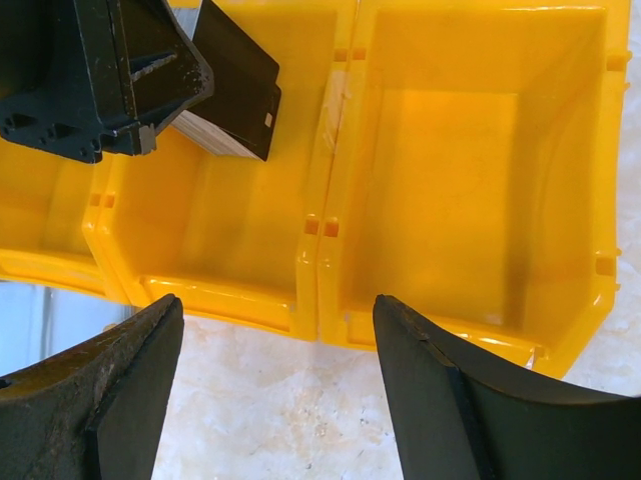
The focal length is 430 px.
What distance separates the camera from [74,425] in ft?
0.226

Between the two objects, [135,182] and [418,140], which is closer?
[135,182]

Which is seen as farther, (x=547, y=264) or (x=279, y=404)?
(x=279, y=404)

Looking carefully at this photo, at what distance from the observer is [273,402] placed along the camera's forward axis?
10.64 inches

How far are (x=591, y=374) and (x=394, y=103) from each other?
0.196 m

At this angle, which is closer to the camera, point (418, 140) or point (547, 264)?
point (547, 264)

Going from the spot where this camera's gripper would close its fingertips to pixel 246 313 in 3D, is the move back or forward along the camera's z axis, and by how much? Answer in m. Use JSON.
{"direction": "forward", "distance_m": 0.095}

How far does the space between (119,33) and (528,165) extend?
232 mm

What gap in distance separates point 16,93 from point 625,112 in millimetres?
306

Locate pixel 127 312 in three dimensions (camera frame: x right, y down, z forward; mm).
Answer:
(-137, 51, 298)

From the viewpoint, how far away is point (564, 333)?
0.639ft

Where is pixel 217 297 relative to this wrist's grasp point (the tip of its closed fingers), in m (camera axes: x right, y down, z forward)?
(-0.044, 0.011, 0.094)

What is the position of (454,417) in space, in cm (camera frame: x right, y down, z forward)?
(2.5, 3.4, 8.3)

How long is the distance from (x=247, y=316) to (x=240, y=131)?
112 millimetres

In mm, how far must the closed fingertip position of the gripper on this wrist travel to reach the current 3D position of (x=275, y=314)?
90

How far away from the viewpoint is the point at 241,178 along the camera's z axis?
298mm

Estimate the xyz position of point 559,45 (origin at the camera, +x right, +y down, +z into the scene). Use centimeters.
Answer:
(11.7, -9.6, 22.0)

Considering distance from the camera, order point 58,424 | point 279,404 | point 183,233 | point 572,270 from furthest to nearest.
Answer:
1. point 183,233
2. point 279,404
3. point 572,270
4. point 58,424

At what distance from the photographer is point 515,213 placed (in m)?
0.263

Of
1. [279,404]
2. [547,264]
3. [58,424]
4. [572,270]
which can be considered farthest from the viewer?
[279,404]

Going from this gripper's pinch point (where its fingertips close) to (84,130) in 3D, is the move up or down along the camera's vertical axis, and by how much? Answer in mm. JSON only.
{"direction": "up", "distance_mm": 55}

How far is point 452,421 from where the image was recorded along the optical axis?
0.084 meters

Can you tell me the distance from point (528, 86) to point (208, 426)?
28.8 centimetres

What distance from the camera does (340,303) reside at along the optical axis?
0.223m

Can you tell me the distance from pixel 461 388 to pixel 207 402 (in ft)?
0.771

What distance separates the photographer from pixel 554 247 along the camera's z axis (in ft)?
0.725

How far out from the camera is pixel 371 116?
0.795 feet
